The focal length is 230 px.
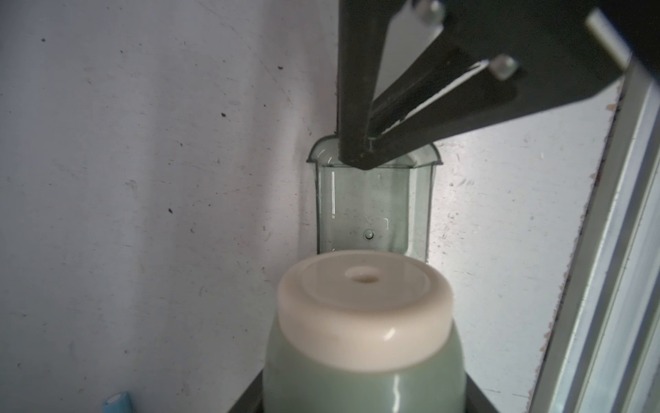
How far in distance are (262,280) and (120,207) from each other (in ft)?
0.284

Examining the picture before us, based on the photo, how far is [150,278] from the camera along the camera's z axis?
0.433ft

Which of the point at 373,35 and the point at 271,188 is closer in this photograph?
the point at 373,35

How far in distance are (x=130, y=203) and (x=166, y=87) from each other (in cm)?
6.2

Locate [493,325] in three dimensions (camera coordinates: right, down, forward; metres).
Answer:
(0.085, 0.058, 0.139)

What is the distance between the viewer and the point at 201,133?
12.3 centimetres

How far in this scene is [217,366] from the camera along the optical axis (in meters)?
0.138

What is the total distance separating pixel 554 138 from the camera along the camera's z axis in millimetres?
128

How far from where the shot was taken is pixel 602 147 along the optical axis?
0.422 ft

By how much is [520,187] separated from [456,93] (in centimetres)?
8.9

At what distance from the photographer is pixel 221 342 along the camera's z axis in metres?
0.137

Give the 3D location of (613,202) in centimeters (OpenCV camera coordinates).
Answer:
(14.9, -1.2, 13.1)

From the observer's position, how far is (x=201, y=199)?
127 millimetres

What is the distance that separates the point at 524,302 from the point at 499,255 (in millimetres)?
31

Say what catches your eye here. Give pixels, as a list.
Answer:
- tray [371,203]

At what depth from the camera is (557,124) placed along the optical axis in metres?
0.127

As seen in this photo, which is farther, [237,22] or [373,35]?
[237,22]
